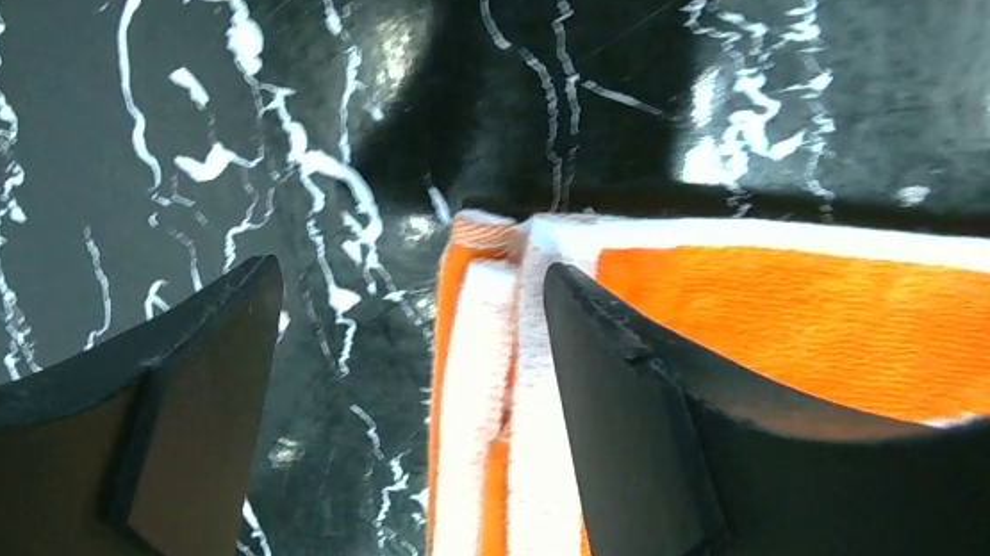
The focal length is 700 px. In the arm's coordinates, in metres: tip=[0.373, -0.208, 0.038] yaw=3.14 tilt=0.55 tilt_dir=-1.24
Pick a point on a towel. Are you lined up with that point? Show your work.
Towel: pixel (866, 319)
Where the gripper would land: (434, 235)
Offset right in the image ≈ 0.097 m
Offset up in the image ≈ -0.006 m
Image right, in the arm's axes = (cos(yaw), sin(yaw)) = (cos(3.14), sin(3.14)) = (-1.000, 0.002)
Image up, in the arm's axes = (-sin(yaw), cos(yaw)) = (-0.002, -1.000)
Move = offset right * image right + offset up * image up = 0.097 * (-1.000, 0.002) + (-0.006) * (-0.002, -1.000) = (-0.097, 0.006) m
Goal = tip + move = (0.373, -0.208) + (-0.097, 0.006) = (0.276, -0.202) m
Length of the move = sqrt((-0.097)^2 + 0.006^2) = 0.097 m
Lined up (within 0.02 m)? 0.097 >= 0.02, so no
